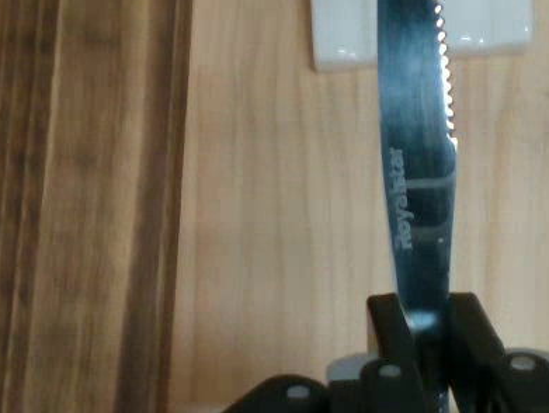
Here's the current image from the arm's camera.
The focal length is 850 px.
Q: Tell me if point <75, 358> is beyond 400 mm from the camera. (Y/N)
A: N
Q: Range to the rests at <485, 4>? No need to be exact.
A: about 395 mm
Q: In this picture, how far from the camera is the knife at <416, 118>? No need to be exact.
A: about 180 mm
